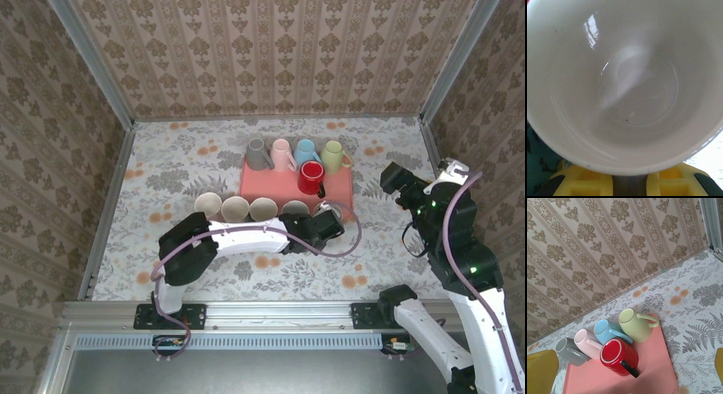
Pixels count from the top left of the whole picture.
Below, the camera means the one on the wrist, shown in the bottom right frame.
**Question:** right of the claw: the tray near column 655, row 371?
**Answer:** Yes

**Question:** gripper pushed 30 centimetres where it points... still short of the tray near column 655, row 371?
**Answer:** No

